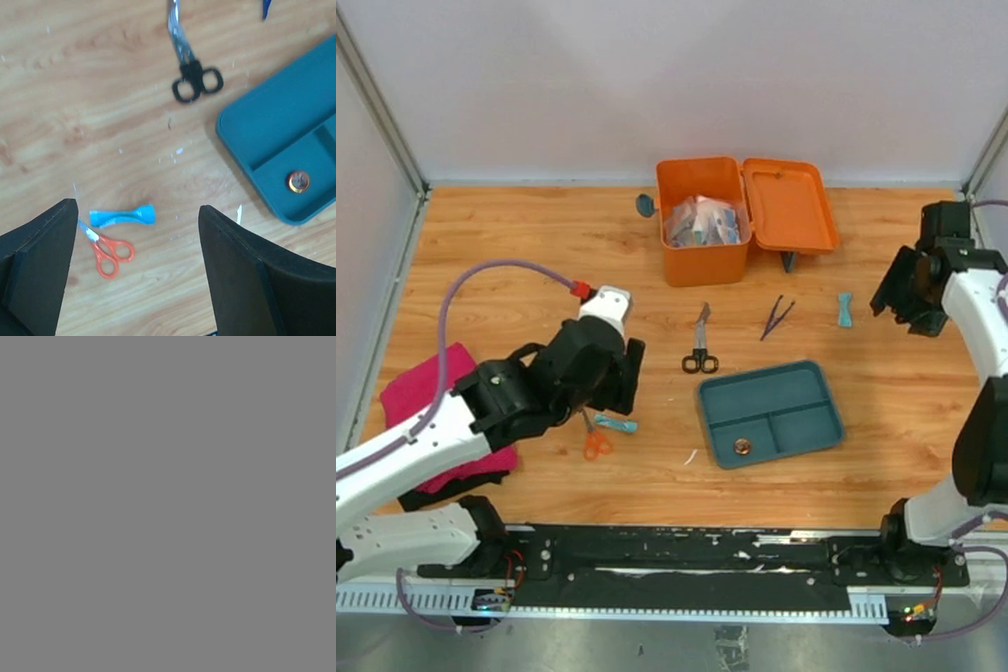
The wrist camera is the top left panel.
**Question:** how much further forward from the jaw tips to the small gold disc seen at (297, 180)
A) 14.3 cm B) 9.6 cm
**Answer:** A)

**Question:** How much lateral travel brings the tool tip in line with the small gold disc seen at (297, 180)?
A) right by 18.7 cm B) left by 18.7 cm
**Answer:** A)

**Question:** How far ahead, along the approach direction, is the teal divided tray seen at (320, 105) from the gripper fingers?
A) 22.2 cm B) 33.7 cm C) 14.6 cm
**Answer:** A)

